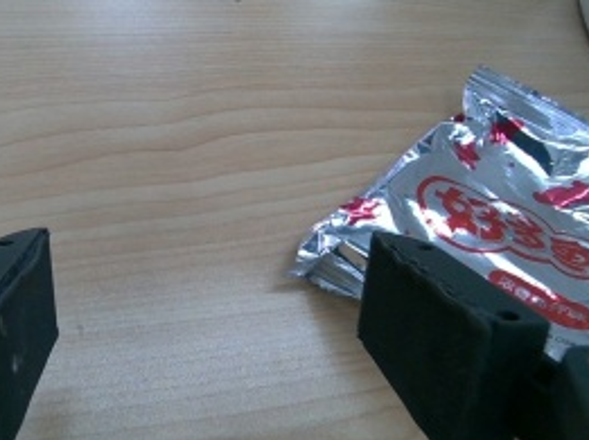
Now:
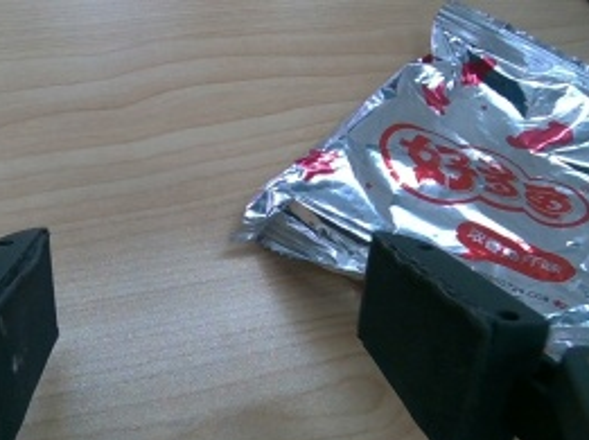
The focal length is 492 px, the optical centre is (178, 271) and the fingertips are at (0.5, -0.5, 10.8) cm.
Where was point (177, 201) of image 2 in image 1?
[232, 238]
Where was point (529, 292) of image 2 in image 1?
[556, 337]
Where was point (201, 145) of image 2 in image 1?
[254, 187]
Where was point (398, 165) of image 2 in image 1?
[433, 215]
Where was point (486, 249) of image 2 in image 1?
[516, 296]
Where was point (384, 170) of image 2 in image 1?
[421, 218]
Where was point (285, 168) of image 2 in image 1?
[331, 212]
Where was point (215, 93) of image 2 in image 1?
[266, 140]
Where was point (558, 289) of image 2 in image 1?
[584, 337]
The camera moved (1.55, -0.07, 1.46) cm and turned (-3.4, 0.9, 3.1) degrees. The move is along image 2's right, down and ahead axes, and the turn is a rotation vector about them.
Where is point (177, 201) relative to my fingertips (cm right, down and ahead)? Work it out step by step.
Same point in image 1: (232, 238)
Lens distortion: small
Without the rotation = (232, 238) rotated by (3.4, -0.9, -3.1) degrees = (222, 206)
Disparity in x = 222 - 177 = 45 px
Pixels from centre = 222 - 178 = 44 px
Depth = (focal length * move right - pixels from centre * move ahead) / disparity = (492 * 1.55 - 44 * 1.46) / 45 = (762.6 - 64.24) / 45 = 698.36 / 45 = 15.5 cm
Right of the camera = (x - centre x) * depth / focal length = (177 - 178) * 15.5 / 492 = 0.0 cm
Down from the camera = (y - centre y) * depth / focal length = (201 - 271) * 15.5 / 492 = -2.2 cm
Offset = (right, down, depth) - fingertips = (0.0, -2.2, 15.5) - (0.5, -0.5, 10.8) = (-0.5, -1.7, 4.7) cm
Would closing now pinch that exact spot? no
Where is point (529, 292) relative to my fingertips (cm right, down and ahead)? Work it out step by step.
Same point in image 1: (556, 337)
Lens distortion: small, but there's too little parallax to triangulate reliably
Estimated depth ≈ 13.7 cm
Right of the camera = (x - centre x) * depth / focal length = (529 - 178) * 13.7 / 492 = 9.8 cm
Down from the camera = (y - centre y) * depth / focal length = (292 - 271) * 13.7 / 492 = 0.6 cm
Offset = (right, down, depth) - fingertips = (9.8, 0.6, 13.7) - (0.5, -0.5, 10.8) = (9.3, 1.1, 2.9) cm
Would closing now pinch that exact spot? no
